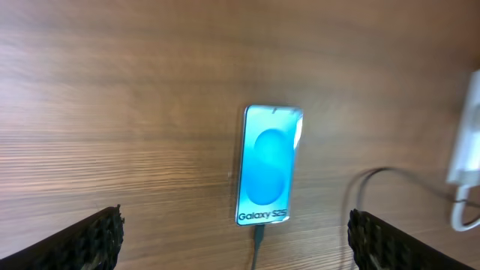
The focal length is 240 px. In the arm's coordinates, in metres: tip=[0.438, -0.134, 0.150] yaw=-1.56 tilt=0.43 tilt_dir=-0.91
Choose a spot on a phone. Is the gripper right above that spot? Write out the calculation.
Phone: pixel (272, 123)
Where the gripper would land: (182, 136)
Offset right in the image ~ 0.101 m
Offset up in the image ~ 0.011 m
Image right, in the arm's axes = (cos(yaw), sin(yaw)) = (cos(-1.56), sin(-1.56)) = (0.011, -1.000)
Image up, in the arm's axes = (-sin(yaw), cos(yaw)) = (1.000, 0.011)
Move = offset right * image right + offset up * image up = 0.101 * (0.011, -1.000) + 0.011 * (1.000, 0.011) = (0.012, -0.101) m
New position = tip + move = (0.438, -0.134) + (0.012, -0.101) = (0.450, -0.235) m
Distance to move = sqrt(0.012**2 + (-0.101)**2) = 0.102 m
Lined up (within 0.02 m)? 0.102 >= 0.02, so no
